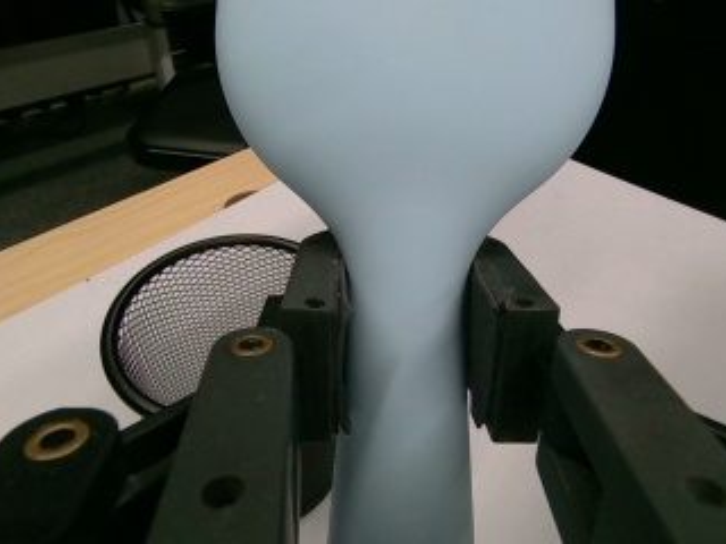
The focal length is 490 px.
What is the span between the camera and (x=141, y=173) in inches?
63.25

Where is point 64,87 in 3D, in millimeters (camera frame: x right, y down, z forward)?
(-861, -534, 1418)

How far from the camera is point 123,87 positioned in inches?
79.36

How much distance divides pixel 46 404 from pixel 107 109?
1.975 metres

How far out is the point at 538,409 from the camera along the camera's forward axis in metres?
0.084

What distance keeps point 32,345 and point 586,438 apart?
311 mm

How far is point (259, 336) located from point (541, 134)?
0.058m

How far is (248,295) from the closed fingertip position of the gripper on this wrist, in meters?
0.125

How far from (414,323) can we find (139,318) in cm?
13.2

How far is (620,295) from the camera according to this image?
1.104 ft

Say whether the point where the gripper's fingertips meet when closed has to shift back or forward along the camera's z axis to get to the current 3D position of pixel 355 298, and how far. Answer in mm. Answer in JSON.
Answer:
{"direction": "back", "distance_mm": 18}

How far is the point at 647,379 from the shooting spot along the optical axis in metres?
0.067

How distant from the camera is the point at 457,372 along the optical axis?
9.5cm

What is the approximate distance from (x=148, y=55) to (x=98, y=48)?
15.2 centimetres

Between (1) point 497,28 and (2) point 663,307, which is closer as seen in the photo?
(1) point 497,28

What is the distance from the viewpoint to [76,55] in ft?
4.555

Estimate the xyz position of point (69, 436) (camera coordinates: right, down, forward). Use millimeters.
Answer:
(-36, 20, 61)

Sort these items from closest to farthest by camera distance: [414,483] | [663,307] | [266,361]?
[266,361]
[414,483]
[663,307]

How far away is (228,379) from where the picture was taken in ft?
0.216

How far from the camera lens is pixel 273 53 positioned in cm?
8.2

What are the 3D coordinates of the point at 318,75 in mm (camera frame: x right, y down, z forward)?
(-7, -33, 82)

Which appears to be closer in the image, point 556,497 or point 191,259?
point 556,497

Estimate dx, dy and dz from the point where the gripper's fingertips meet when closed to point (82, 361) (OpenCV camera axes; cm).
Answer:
(-16.8, 4.3, 16.4)

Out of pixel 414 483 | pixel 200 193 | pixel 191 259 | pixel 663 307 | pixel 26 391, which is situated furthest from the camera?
pixel 200 193

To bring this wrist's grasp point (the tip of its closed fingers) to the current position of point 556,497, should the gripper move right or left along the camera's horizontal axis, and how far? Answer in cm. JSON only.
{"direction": "right", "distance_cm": 1.9}

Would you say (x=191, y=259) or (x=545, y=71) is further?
(x=191, y=259)

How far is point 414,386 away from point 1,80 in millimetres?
1637
